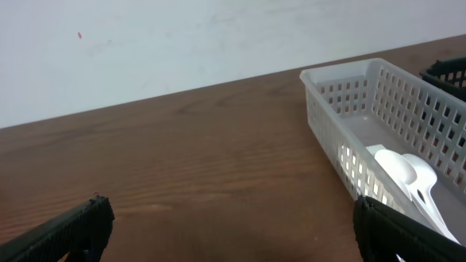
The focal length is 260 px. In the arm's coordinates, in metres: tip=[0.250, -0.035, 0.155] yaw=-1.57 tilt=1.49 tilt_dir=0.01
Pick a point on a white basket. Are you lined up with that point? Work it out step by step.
White basket: pixel (387, 111)
Going straight down, the gripper lands: below the image
Offset right in the image ≈ 0.215 m
Offset up in the image ≈ 0.265 m
Image right, in the arm's axes = (cos(yaw), sin(yaw)) = (cos(-1.57), sin(-1.57)) = (0.001, -1.000)
Image up, in the arm's axes = (-sin(yaw), cos(yaw)) = (1.000, 0.001)
Move = offset right * image right + offset up * image up = 0.215 * (0.001, -1.000) + 0.265 * (1.000, 0.001) = (0.265, -0.215) m
Target = tip + move = (0.250, -0.035) + (0.265, -0.215) = (0.515, -0.250) m
Distance to move = sqrt(0.265^2 + (-0.215)^2) = 0.341 m
Lined up (within 0.02 m)? 0.341 >= 0.02, so no
